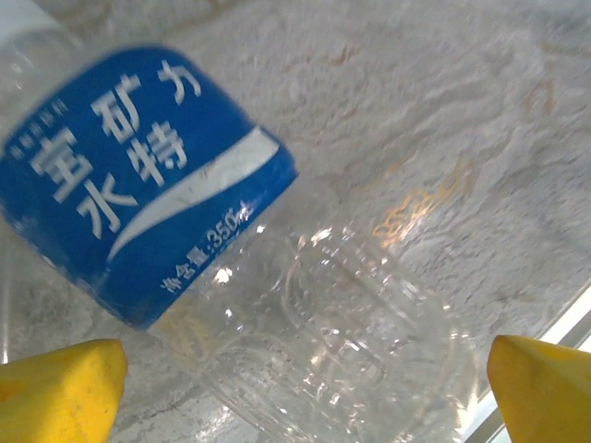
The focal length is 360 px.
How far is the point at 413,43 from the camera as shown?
0.14 meters

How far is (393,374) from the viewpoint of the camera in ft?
0.49

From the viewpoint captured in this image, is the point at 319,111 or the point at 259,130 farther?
the point at 319,111

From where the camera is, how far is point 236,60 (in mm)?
132

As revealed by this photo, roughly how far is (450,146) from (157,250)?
122 mm

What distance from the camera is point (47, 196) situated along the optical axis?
0.07 meters

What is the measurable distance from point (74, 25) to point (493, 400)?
224 mm

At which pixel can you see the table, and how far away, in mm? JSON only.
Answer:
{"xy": [443, 111], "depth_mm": 146}

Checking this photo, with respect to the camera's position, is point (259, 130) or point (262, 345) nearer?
point (259, 130)

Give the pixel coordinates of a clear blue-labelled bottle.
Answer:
(231, 258)

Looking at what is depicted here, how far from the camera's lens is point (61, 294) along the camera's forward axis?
12.7 cm

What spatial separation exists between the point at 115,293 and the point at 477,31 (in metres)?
0.16

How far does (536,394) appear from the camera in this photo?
7.5 cm

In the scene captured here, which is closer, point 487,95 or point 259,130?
point 259,130

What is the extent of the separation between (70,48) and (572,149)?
20.2 cm

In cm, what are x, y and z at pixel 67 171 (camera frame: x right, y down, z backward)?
(-4.5, -1.0, -7.0)

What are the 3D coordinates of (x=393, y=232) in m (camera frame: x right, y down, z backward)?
(0.038, 0.004, -0.146)

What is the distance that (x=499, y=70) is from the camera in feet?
0.49

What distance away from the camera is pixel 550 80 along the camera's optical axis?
152 millimetres
